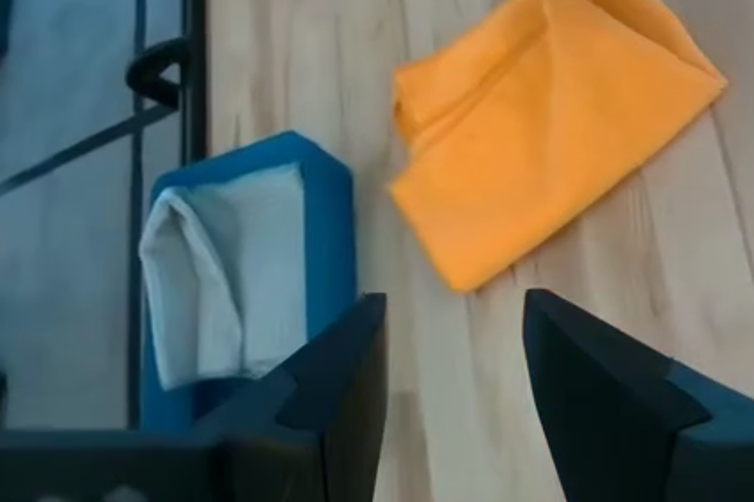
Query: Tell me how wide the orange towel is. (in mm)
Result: 219 mm
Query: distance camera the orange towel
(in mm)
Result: 370 mm
